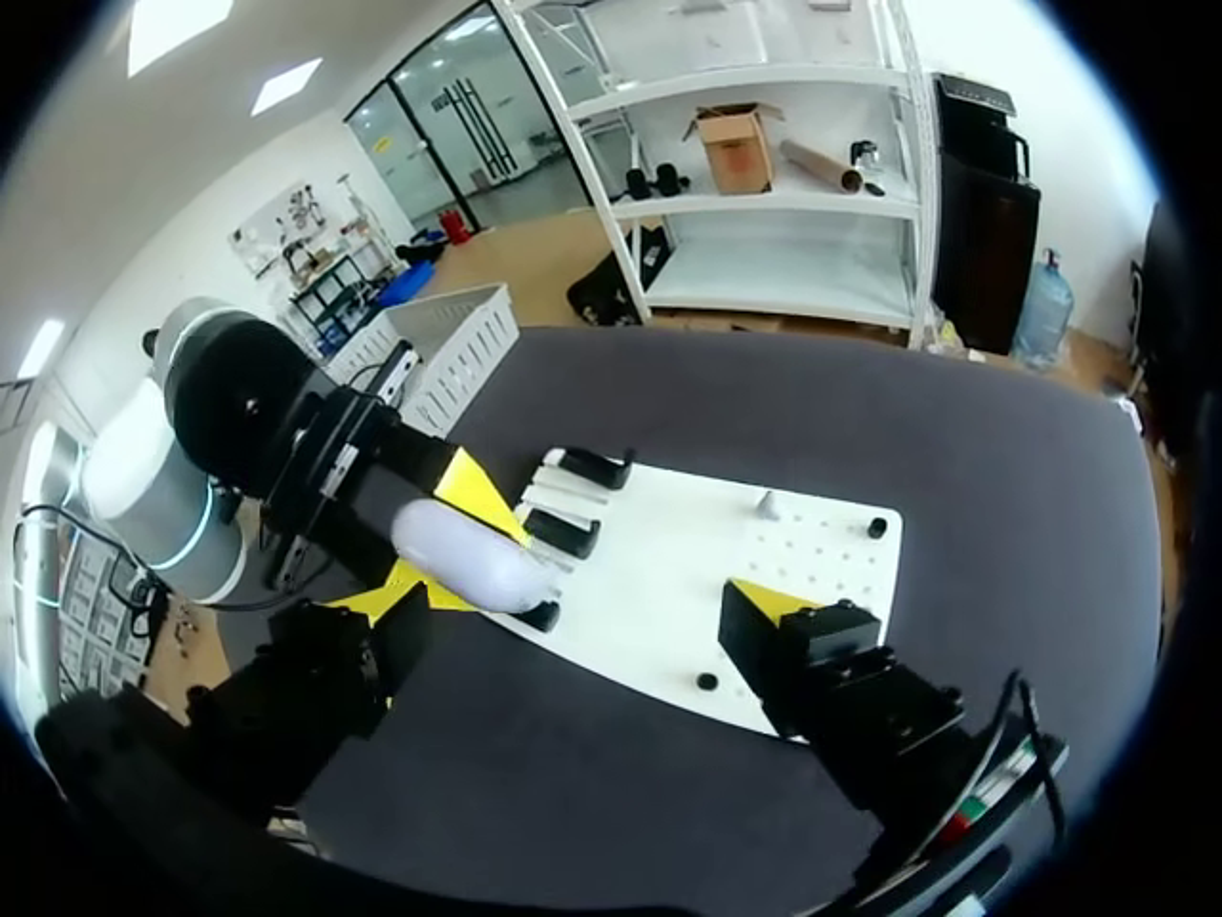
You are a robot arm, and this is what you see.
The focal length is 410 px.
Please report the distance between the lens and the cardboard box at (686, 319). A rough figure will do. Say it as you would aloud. one hundred fifty-eight centimetres
